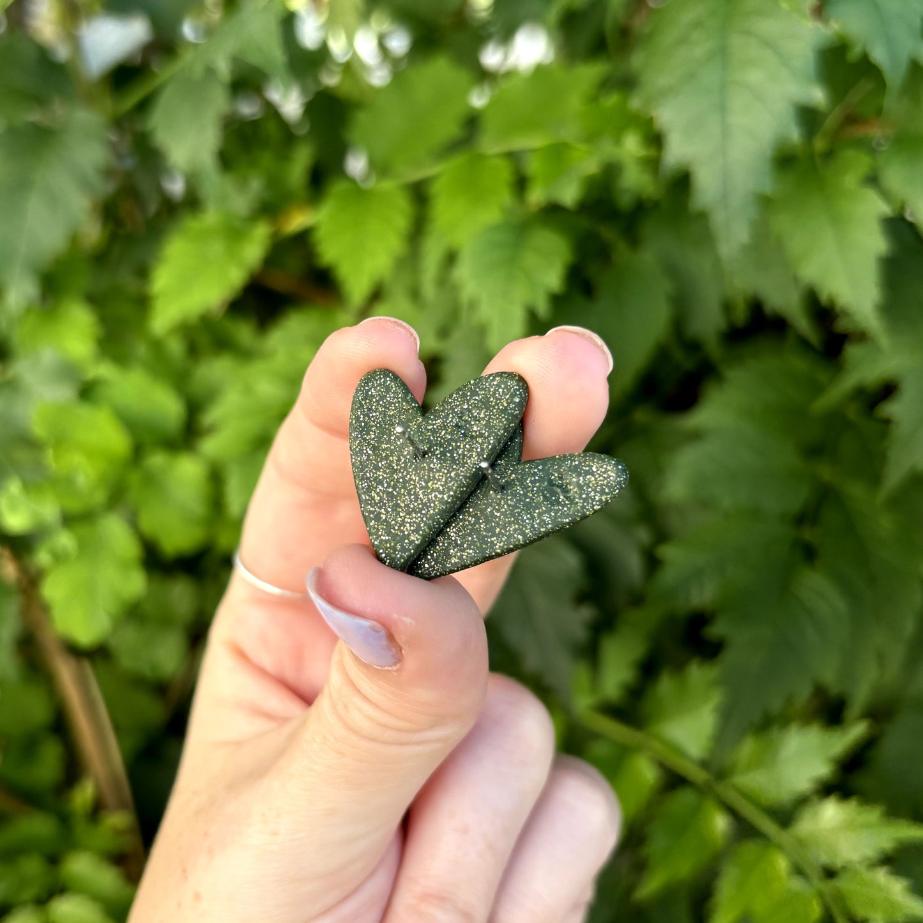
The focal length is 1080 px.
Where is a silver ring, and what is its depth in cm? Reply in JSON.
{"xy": [263, 582], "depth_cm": 16.7}
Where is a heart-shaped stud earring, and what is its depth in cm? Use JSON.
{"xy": [522, 507], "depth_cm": 12.0}
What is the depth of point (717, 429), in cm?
19.1
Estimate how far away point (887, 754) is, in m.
0.21
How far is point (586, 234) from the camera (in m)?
0.19
